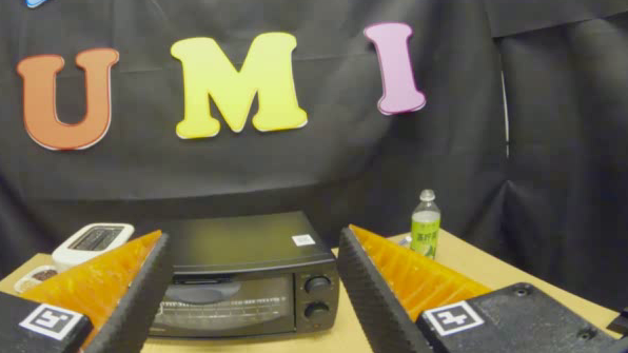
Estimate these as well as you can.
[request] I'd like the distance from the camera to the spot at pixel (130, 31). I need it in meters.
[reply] 0.770 m
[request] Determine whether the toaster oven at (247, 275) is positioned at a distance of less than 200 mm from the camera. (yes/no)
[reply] no
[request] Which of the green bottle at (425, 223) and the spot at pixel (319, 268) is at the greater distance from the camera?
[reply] the green bottle at (425, 223)
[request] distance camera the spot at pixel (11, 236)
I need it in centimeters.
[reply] 71.6 cm
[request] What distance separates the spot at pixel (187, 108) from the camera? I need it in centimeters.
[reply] 84.1 cm
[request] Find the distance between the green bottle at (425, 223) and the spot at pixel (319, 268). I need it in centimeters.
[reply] 29.0 cm
